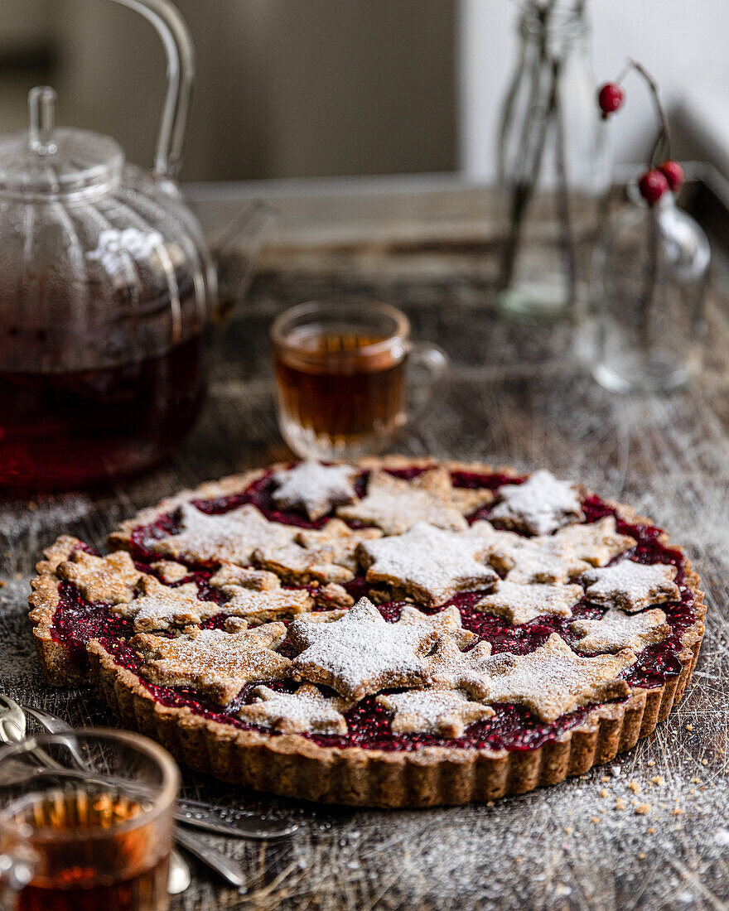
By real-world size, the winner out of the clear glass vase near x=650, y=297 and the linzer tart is the linzer tart.
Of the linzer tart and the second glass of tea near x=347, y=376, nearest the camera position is the linzer tart.
